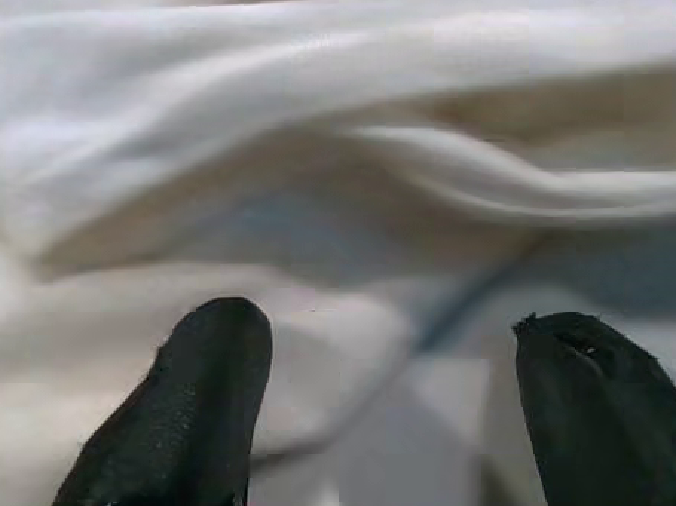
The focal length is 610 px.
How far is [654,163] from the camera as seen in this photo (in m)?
0.097

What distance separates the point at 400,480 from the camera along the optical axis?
0.103 meters

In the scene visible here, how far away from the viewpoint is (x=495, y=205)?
0.099 m

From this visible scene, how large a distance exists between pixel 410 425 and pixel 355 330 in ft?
0.067

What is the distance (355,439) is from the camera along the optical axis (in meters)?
0.110

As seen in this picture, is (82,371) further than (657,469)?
Yes

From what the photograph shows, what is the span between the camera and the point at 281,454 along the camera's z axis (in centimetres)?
11.2

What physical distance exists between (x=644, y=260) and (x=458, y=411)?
0.040 m

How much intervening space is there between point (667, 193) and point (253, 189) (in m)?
0.068

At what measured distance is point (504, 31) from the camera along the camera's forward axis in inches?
3.49

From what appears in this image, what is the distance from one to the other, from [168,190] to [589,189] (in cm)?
6.8

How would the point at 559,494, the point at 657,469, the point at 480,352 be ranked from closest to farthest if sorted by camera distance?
1. the point at 657,469
2. the point at 559,494
3. the point at 480,352

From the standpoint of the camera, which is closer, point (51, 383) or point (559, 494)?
point (559, 494)

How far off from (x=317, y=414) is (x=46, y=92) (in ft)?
0.250

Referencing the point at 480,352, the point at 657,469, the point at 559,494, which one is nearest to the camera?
the point at 657,469

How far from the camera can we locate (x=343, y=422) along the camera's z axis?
11.2cm

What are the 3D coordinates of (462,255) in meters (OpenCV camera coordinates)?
(0.023, 0.001, 0.111)

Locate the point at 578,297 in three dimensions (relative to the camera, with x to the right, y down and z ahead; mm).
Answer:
(43, 8, 106)

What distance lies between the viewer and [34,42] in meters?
0.113

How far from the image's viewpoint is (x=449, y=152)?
94mm

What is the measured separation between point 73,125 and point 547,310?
3.56 inches

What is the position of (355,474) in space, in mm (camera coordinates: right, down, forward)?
(3, 40, 106)

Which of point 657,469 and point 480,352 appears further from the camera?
point 480,352
